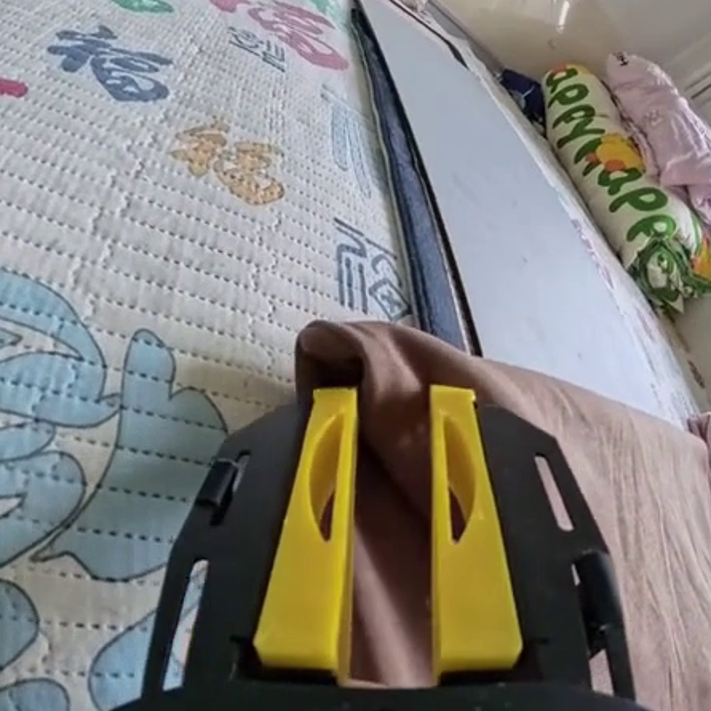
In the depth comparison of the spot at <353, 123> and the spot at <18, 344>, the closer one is the spot at <18, 344>.
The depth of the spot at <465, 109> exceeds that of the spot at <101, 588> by 682 mm.
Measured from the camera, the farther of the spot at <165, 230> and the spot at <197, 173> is the spot at <197, 173>.
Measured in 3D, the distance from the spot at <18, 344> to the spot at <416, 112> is 555 mm.
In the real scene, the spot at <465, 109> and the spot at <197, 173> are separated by 743 mm, point to point.
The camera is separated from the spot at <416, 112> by 550 mm.
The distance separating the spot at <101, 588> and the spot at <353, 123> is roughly 454 mm.
